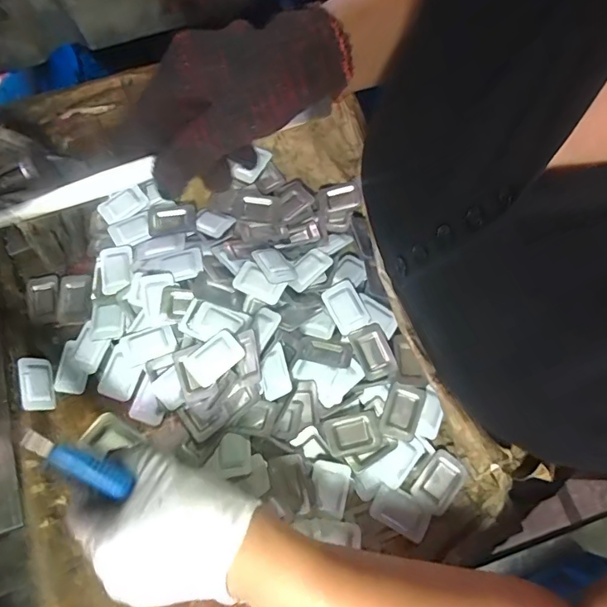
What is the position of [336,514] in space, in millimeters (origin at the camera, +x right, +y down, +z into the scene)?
(23, 150, 328)

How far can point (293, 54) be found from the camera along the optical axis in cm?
28.8

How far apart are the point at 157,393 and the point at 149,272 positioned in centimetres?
9.6

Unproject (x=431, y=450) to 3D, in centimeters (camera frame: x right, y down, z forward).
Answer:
(9.4, 10.8, 34.1)

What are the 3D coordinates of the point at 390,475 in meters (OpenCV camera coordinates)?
(0.063, 0.124, 0.334)

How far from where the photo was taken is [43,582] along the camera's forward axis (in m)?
0.299

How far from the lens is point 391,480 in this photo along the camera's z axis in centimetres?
33.3

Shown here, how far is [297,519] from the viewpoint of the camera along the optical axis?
0.321 m

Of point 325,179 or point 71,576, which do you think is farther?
point 325,179

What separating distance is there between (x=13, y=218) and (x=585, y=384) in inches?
13.57

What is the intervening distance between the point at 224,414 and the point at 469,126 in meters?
0.249

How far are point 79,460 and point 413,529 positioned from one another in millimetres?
222

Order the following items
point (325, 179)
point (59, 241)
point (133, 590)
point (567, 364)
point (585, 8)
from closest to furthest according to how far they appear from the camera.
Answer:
point (585, 8)
point (567, 364)
point (133, 590)
point (59, 241)
point (325, 179)

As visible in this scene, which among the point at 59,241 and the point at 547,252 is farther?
the point at 59,241

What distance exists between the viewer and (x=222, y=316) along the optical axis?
1.177 feet

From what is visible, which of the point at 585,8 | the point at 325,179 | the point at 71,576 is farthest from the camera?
the point at 325,179

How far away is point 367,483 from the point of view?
0.336 m

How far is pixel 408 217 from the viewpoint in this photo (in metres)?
0.285

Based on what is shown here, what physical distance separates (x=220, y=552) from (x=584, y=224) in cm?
24.0

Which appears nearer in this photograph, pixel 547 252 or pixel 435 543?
pixel 547 252

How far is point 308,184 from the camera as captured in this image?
0.426 meters

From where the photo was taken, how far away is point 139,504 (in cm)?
25.8

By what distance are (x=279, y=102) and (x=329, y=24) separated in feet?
0.199
